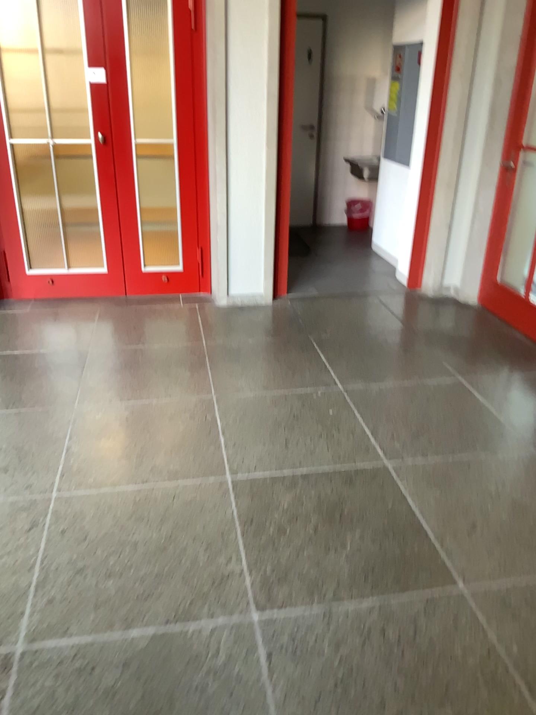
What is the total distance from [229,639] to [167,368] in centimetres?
180

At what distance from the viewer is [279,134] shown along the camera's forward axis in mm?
3980

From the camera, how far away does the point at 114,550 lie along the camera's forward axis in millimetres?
2041

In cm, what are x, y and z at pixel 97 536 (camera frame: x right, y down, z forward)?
(-60, 64, 210)

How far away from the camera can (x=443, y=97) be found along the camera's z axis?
4.05 m

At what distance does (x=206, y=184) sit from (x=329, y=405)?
6.51 ft

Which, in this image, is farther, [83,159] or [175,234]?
[175,234]

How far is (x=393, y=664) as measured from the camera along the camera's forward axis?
1666mm

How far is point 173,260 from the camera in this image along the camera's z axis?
15.7ft

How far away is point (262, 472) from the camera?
8.08 feet

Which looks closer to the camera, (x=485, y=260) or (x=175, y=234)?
(x=485, y=260)

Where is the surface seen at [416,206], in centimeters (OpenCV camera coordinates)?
(109, -111, 444)

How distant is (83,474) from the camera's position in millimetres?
2422

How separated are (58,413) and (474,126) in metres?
3.20

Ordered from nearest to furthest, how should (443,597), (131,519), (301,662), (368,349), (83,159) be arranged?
(301,662) → (443,597) → (131,519) → (368,349) → (83,159)

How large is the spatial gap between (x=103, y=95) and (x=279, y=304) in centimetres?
179

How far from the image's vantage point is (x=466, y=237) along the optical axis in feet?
14.0

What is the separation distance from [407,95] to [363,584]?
12.4 ft

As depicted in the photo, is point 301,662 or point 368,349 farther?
point 368,349

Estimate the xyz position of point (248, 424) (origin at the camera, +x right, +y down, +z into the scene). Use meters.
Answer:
(-0.10, 0.32, 2.80)

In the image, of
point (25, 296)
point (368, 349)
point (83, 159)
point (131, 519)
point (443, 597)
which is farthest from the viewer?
point (25, 296)

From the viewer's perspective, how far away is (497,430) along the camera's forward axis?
2.80m

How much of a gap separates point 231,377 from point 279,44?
2.15m
